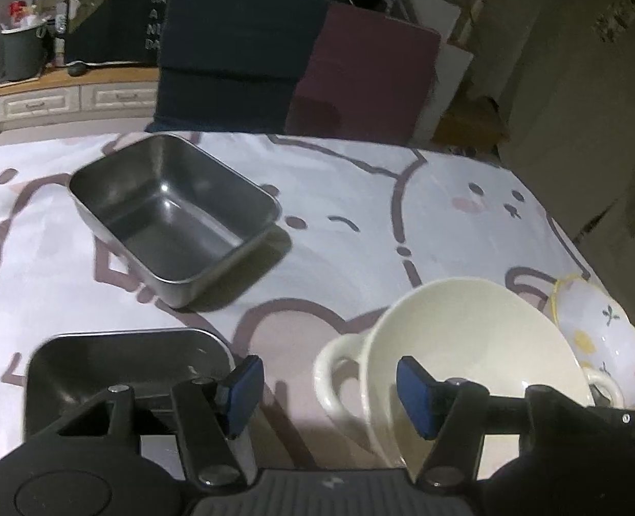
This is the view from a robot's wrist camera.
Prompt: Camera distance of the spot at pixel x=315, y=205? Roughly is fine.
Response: 348 mm.

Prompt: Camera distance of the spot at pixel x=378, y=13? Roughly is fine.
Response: 1492 mm.

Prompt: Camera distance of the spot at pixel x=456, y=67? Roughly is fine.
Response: 2033 mm.

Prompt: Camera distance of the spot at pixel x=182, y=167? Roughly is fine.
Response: 294 mm.

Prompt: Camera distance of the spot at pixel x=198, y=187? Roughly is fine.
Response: 296 mm.

